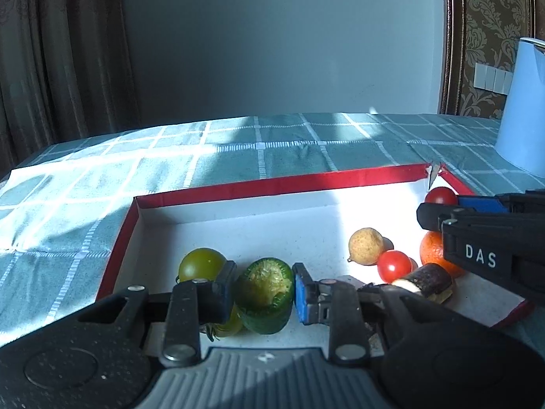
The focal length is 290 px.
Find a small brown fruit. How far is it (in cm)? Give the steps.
Pixel: (366, 245)
Opposite edges: (366, 265), (367, 227)
Span in pixels = √((367 - 366)² + (265 - 227)²) = 38 px
Physical span ≈ 2.8 cm
Distance = focal length × physical span / span in pixels = 290 × 2.8 / 38 = 21.4 cm
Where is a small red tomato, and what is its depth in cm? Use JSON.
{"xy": [394, 264], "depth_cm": 18.9}
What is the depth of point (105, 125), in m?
1.015
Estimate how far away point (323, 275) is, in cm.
21.0
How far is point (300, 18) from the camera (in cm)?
88.0
